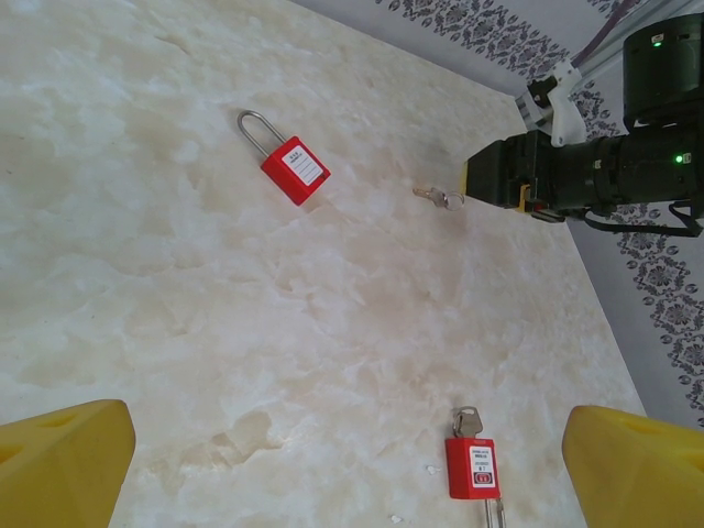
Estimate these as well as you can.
deeper of the surface at 454,271 and the surface at 510,502: the surface at 454,271
deeper of the surface at 485,122 and the surface at 373,223: the surface at 485,122
deeper of the surface at 136,120 and the surface at 399,392: the surface at 399,392
the surface at 180,460 depth value: 9.5 in
